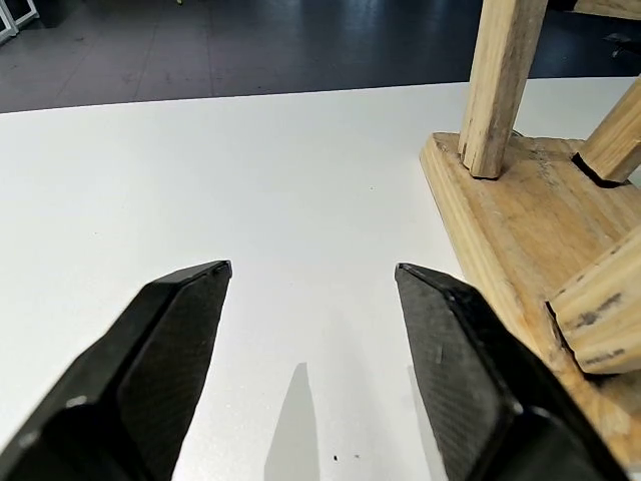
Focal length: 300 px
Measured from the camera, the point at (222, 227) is 215 millimeters away.
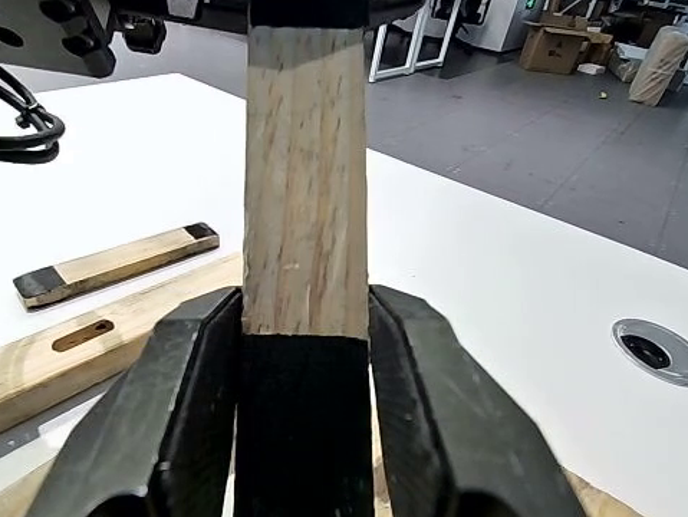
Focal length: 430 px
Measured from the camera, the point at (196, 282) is 268 millimeters away.
